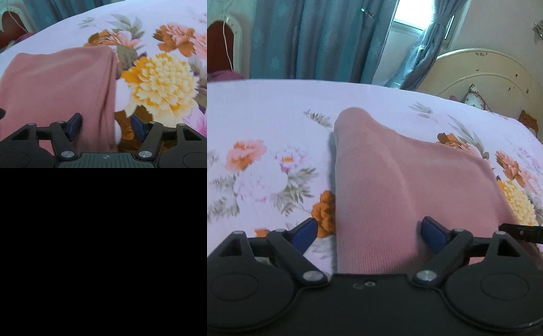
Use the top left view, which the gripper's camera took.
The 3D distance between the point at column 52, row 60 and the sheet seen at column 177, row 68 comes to 20.7 centimetres.
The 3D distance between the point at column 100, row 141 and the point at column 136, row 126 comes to 4.1 centimetres.
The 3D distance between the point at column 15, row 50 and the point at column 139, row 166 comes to 56.8 centimetres.
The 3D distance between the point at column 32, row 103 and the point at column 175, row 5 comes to 44.3 centimetres.
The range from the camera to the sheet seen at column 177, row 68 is 18.2 centimetres.
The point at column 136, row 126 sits 10.7 centimetres from the camera.
